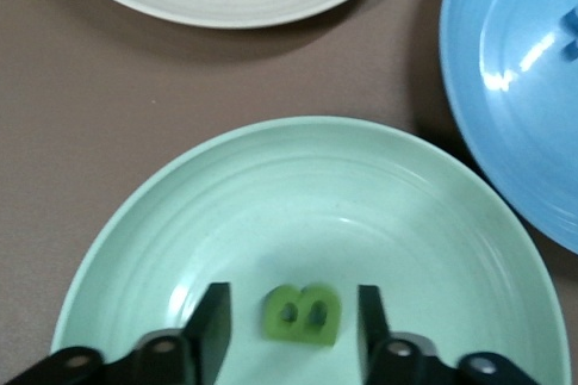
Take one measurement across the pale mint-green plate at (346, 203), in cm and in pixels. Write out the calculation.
True size ≈ 18.2 cm
Edges: (68, 293), (536, 251)
Size in the image = √((536 - 68)² + (293 - 251)²) = 470 px
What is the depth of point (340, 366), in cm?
19.7
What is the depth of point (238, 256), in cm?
19.9
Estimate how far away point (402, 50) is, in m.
0.23
